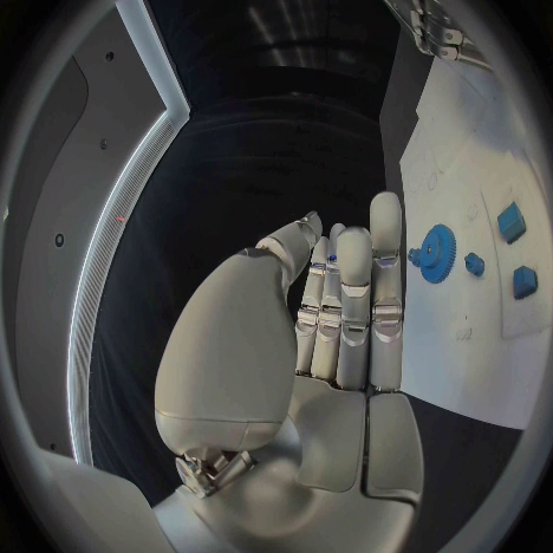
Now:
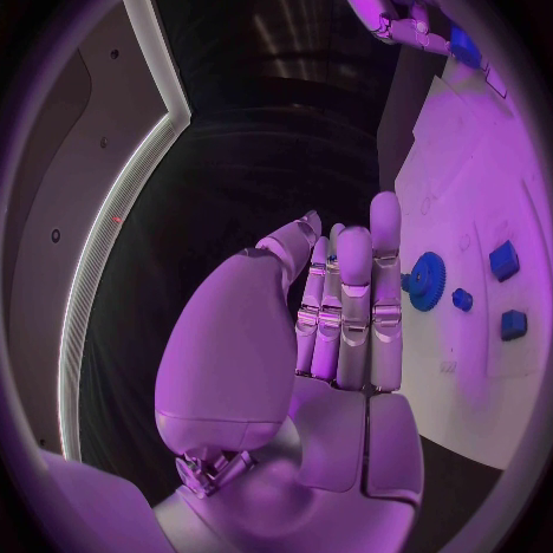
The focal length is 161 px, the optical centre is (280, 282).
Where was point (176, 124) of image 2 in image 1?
[175, 120]
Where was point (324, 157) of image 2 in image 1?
[326, 143]
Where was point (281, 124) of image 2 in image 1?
[281, 113]
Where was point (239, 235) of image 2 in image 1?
[244, 225]
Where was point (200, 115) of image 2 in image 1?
[199, 109]
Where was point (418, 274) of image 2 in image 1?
[429, 247]
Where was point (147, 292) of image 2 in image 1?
[153, 289]
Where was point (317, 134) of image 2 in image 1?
[318, 120]
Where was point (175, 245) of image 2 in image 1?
[180, 240]
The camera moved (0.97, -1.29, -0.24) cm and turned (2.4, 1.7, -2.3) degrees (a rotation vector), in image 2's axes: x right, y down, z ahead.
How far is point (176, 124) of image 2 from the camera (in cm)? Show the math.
Same point in image 1: (175, 120)
Lens distortion: too large to triangulate
Depth by eye ≈ 94.3 cm
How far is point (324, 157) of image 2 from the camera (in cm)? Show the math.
Same point in image 1: (326, 143)
Lens distortion: too large to triangulate
Depth by eye ≈ 80.3 cm
